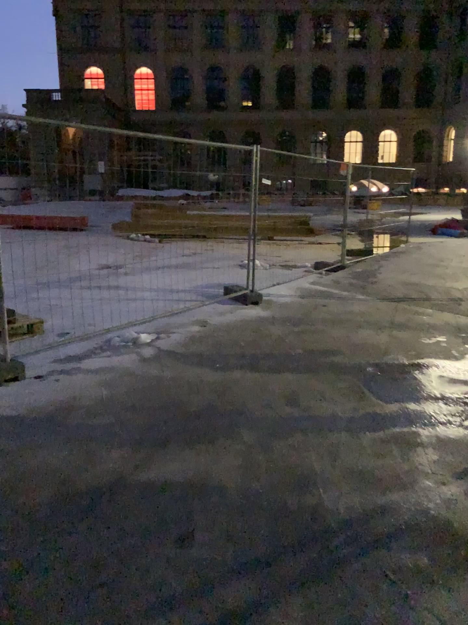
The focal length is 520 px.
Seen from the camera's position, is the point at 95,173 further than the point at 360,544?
Yes

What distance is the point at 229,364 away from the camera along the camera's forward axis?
4484 millimetres

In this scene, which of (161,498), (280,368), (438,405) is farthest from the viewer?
(280,368)

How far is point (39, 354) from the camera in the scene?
14.3ft

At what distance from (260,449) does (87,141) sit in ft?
9.48

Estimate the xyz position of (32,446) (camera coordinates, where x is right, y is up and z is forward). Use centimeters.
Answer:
(-117, -82, 300)

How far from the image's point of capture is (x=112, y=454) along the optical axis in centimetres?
293

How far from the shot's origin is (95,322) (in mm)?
4770

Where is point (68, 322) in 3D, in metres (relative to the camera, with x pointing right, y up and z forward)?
(-1.42, -0.14, 4.48)

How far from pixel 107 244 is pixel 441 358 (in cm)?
317

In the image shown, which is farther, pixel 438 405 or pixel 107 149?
pixel 107 149

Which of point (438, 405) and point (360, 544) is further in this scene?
point (438, 405)

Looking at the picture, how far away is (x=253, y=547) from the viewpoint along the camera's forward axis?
222 centimetres

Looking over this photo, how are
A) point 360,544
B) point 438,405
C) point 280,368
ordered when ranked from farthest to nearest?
point 280,368, point 438,405, point 360,544

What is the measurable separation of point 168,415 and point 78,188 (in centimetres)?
208

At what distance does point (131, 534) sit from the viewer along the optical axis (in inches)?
89.3

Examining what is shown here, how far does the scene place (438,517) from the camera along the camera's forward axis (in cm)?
246

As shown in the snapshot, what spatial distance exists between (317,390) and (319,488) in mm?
1347

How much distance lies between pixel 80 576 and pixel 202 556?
0.49 m

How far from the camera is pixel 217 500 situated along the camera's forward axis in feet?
8.32

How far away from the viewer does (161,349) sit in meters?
4.75

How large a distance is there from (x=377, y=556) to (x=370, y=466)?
2.47 feet

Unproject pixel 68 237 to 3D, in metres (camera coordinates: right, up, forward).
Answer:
(-1.36, 0.57, 4.29)
